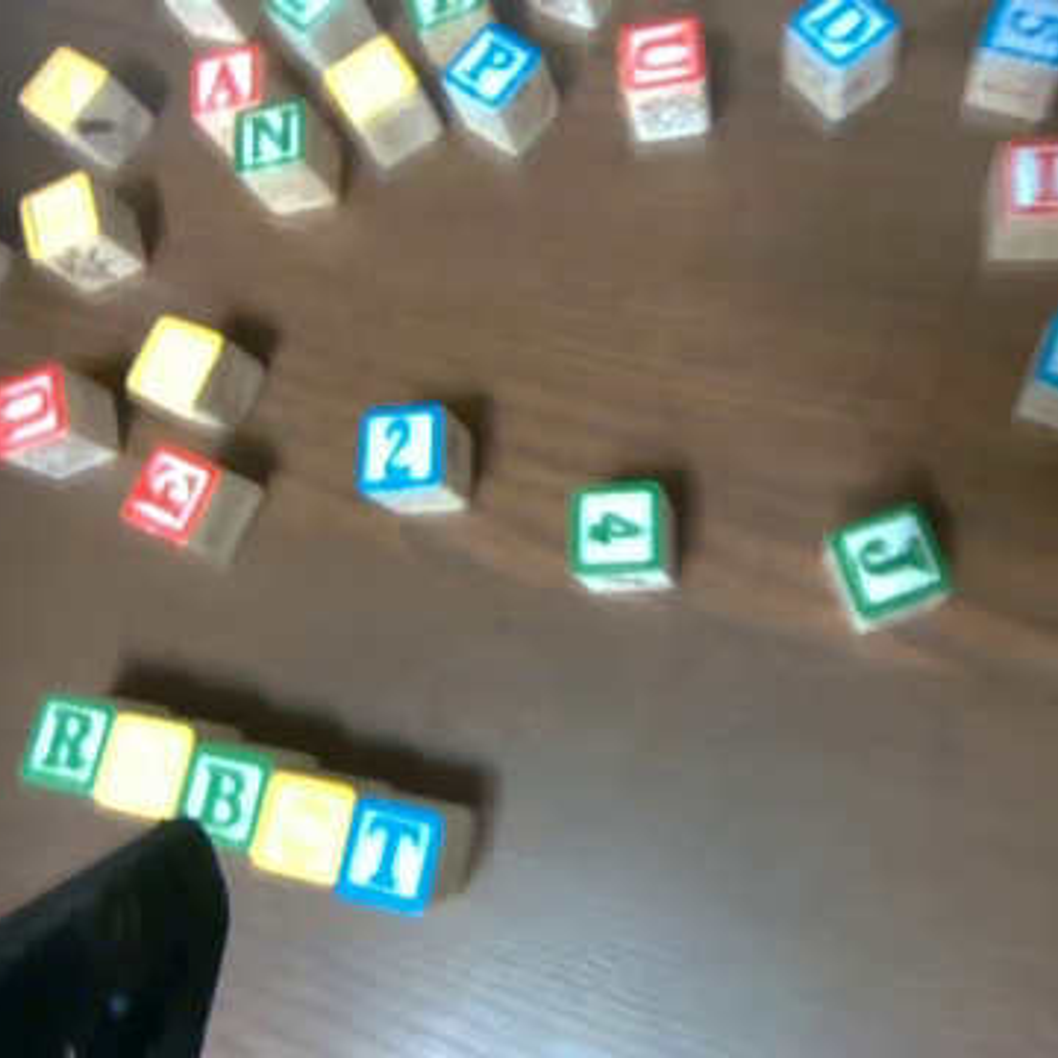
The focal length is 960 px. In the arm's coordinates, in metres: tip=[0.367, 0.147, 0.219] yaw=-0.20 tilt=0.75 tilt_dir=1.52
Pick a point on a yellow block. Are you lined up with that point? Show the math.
Yellow block: at (307, 818)
Going straight down, the gripper lands at: (765, 847)
Gap right in the image ~ -0.142 m
Gap up in the image ~ 0.007 m
Image right, in the arm's axes = (cos(yaw), sin(yaw)) = (cos(-0.20), sin(-0.20)) = (0.980, -0.199)
Image up, in the arm's axes = (-sin(yaw), cos(yaw)) = (0.199, 0.980)
Move = gap right * image right + gap up * image up = -0.142 * (0.980, -0.199) + 0.007 * (0.199, 0.980) = (-0.138, 0.035) m
New position = tip + move = (0.367, 0.147) + (-0.138, 0.035) = (0.229, 0.182) m
Distance to move = sqrt((-0.138)**2 + 0.035**2) = 0.142 m
Lined up (within 0.02 m)? 0.142 >= 0.02, so no
